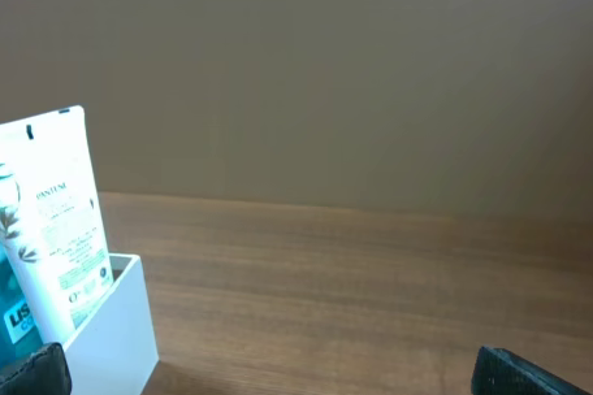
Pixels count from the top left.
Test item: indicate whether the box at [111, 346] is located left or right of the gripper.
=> left
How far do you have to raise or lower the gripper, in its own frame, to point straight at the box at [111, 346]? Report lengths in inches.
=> 4.8 down
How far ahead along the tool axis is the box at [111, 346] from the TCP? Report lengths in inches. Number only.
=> 5.4
